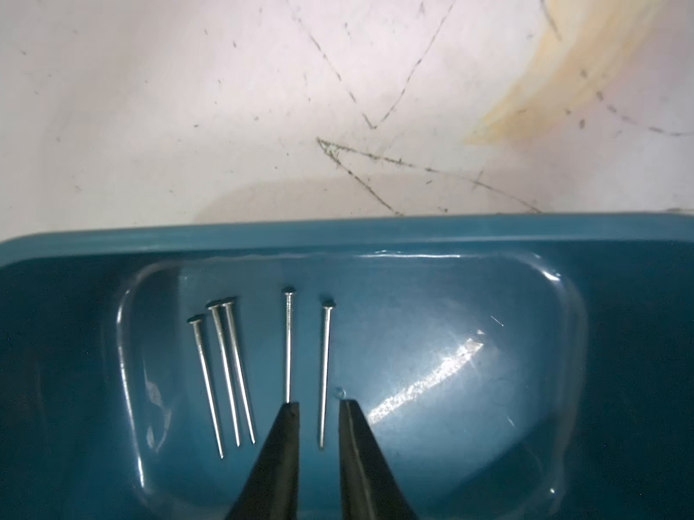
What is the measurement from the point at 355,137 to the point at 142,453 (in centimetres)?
17.8

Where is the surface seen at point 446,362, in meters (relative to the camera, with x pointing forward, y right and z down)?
(0.144, 0.046, 0.045)

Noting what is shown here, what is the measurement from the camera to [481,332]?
0.142 metres

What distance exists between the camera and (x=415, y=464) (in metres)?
0.152

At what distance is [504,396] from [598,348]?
43 millimetres

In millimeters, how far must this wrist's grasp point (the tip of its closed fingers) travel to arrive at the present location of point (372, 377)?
52

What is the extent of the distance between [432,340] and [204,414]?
0.386ft

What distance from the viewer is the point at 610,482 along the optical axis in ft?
0.442

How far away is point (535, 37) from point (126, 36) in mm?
172

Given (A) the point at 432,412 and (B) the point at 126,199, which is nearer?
(B) the point at 126,199

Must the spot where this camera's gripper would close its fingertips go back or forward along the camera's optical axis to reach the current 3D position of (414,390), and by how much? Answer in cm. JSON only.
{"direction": "forward", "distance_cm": 5.0}

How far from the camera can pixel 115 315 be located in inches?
4.97

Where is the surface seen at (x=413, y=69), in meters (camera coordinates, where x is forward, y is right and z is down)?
(0.124, 0.027, -0.075)

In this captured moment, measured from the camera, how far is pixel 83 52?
116 mm

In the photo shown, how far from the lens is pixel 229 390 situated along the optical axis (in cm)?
14.0

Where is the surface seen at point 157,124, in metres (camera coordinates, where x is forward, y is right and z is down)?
(0.122, -0.085, -0.057)

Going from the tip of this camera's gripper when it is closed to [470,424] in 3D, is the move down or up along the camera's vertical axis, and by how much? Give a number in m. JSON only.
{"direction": "down", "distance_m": 0.026}

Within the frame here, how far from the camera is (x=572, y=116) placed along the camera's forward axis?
131 millimetres

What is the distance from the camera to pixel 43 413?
102mm

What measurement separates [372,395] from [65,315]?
13.4cm

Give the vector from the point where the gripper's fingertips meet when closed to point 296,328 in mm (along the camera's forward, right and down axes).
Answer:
(41, -15, -19)

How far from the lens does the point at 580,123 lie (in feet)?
0.432

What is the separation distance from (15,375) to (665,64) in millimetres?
271

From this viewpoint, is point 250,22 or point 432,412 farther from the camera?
point 432,412

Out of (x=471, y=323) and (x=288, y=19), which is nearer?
(x=288, y=19)
